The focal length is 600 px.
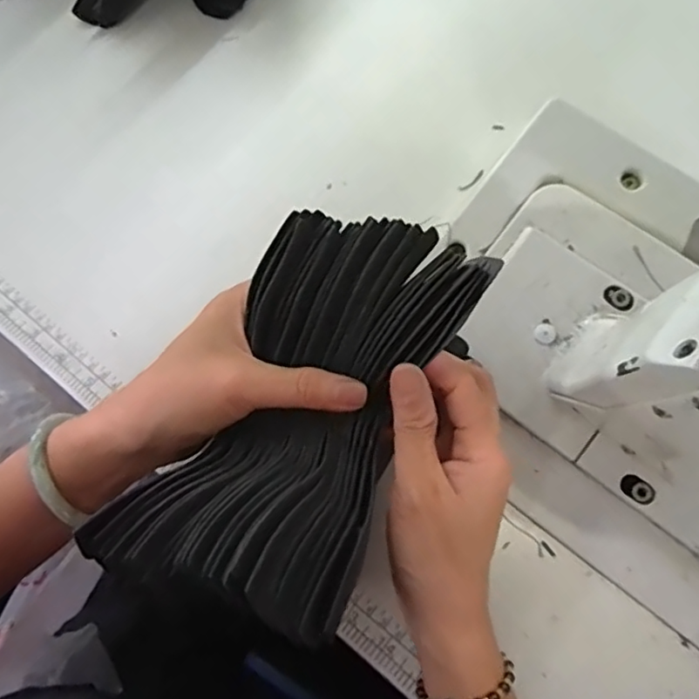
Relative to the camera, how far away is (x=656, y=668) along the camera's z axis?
31.9 centimetres

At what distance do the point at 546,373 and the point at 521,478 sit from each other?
0.063 m

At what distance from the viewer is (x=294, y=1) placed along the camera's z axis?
0.471m

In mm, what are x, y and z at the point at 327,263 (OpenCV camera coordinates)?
(-10, -38, 269)

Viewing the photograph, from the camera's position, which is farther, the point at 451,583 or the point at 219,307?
the point at 219,307

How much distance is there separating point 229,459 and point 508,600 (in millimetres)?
182

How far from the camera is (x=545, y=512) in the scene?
0.343 meters

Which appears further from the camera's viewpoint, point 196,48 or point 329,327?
point 196,48

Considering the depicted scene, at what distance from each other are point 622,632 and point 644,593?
0.079ft

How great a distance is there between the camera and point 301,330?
0.897ft

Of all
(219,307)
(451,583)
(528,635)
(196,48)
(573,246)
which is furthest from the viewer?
(196,48)

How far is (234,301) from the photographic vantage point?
28.6cm

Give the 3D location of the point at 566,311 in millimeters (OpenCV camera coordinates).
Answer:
(127, -22, 351)

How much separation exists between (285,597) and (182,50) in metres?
0.411

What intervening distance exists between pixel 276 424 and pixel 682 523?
22.6 cm

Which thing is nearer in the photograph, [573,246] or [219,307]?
[219,307]

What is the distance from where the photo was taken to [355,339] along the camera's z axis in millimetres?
274

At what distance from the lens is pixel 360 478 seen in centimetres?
27.1

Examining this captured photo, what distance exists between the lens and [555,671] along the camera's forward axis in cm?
32.2

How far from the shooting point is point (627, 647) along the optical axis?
32.2cm

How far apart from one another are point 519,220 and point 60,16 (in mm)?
391

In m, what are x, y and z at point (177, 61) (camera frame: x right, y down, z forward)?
(-0.131, -0.219, 0.456)

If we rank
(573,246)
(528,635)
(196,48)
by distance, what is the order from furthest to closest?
(196,48) → (573,246) → (528,635)
